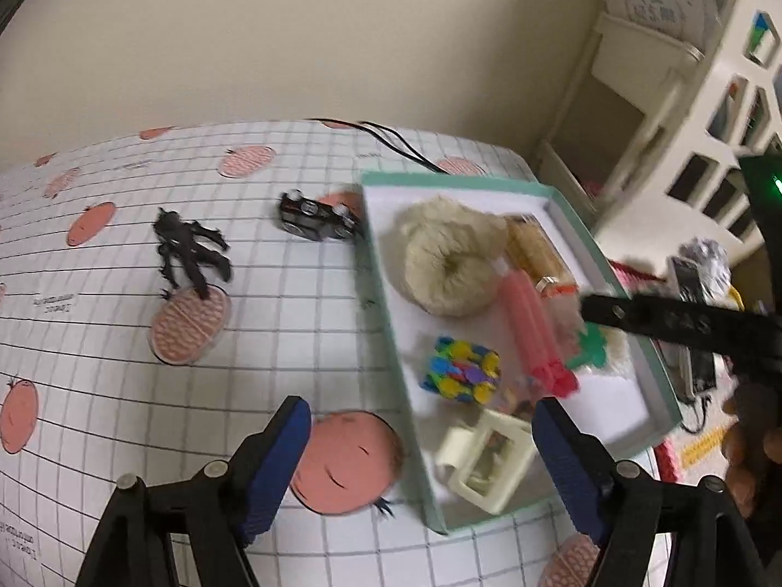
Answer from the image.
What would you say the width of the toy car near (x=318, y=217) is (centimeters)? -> Somewhere near 3.3cm.
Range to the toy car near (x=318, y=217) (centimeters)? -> Looks like 25.4cm.
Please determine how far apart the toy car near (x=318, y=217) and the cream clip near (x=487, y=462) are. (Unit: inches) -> They're about 8.5in apart.
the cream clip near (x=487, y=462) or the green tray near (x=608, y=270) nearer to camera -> The cream clip is nearer.
